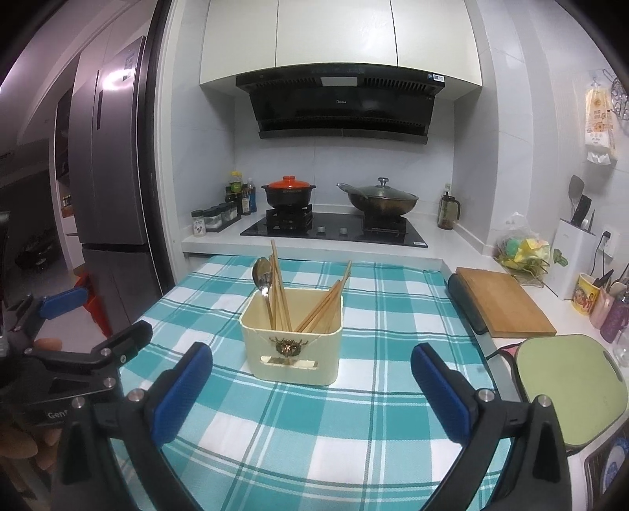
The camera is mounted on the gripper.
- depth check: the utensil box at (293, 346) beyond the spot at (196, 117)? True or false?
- false
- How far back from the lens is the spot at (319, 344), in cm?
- Close to 34.6 cm.
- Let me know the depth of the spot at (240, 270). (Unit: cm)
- Roughly 79.6 cm.
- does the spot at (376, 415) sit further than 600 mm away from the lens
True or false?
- false
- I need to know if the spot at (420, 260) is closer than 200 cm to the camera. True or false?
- true
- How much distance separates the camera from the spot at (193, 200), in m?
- The camera is 0.971 m from the spot at (193, 200).
